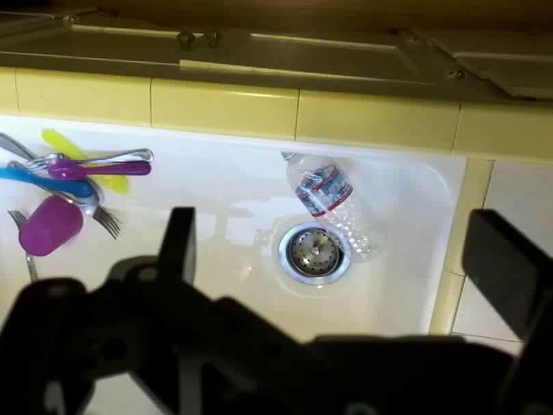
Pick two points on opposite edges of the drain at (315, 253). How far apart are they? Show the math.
True size ≈ 9.8 cm
Edges: (278, 253), (343, 253)
Apparent size = 343 - 278 = 65 px
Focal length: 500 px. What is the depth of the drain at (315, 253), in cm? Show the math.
Depth = focal length * true size / apparent size = 500 * 9.8 / 65 = 75.4 cm
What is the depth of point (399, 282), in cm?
68.4
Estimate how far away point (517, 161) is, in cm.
51.9
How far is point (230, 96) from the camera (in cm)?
51.0
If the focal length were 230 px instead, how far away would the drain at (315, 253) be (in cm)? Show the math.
Depth = focal length * true size / apparent size = 230 * 9.8 / 65 = 34.7 cm
